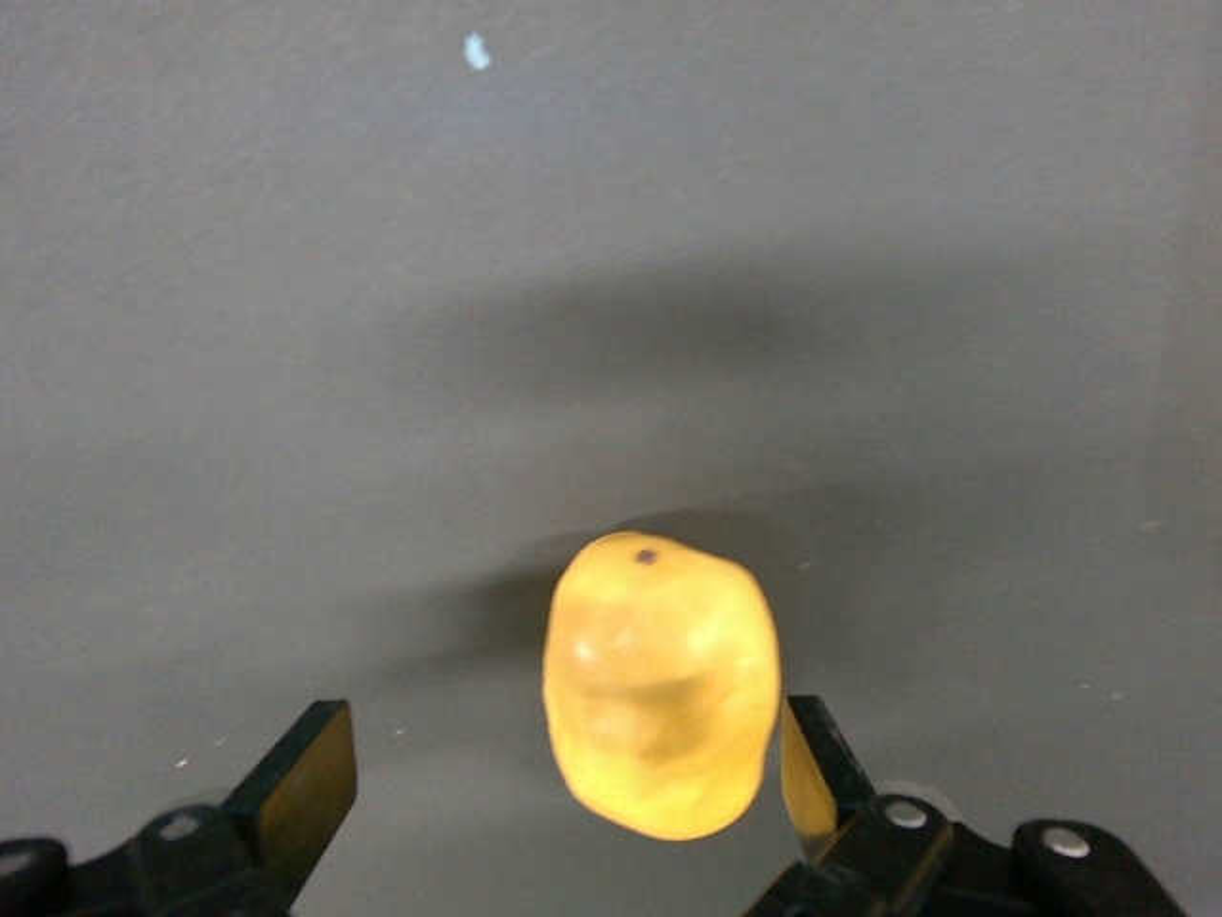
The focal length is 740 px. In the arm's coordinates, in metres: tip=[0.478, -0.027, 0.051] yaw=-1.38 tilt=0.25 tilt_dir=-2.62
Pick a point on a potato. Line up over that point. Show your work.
Potato: at (659, 684)
Where the gripper would land: (569, 724)
Offset right in the image ≈ 0.020 m
Offset up in the image ≈ 0.014 m
Image right, in the arm's axes = (cos(yaw), sin(yaw)) = (cos(-1.38), sin(-1.38)) = (0.190, -0.982)
Image up, in the arm's axes = (-sin(yaw), cos(yaw)) = (0.982, 0.190)
Move = offset right × image right + offset up × image up = 0.020 × (0.190, -0.982) + 0.014 × (0.982, 0.190) = (0.018, -0.017) m
New position = tip + move = (0.478, -0.027) + (0.018, -0.017) = (0.496, -0.044) m
Length of the move = √(0.018² + (-0.017)²) = 0.025 m
Already lined up (within 0.02 m)? 0.025 ≥ 0.02, so no
